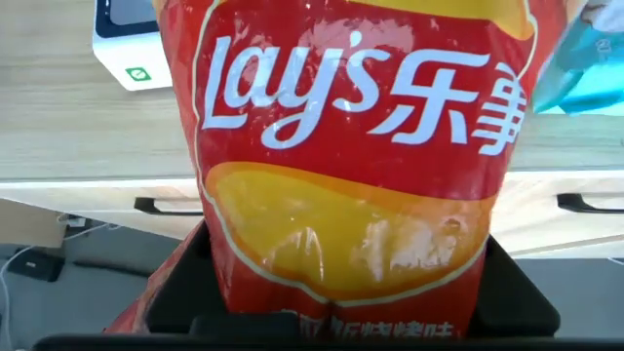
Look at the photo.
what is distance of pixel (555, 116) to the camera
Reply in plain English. The camera is 22.5 cm from pixel (555, 116).
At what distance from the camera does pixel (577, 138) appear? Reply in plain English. That's 22.3 cm.
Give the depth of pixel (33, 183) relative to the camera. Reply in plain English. I'd say 25.8 cm.
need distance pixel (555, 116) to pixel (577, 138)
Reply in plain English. ~2.2 cm
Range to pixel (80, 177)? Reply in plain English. 25.6 cm or so.
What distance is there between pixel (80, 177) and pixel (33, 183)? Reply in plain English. I'd say 4.0 cm.
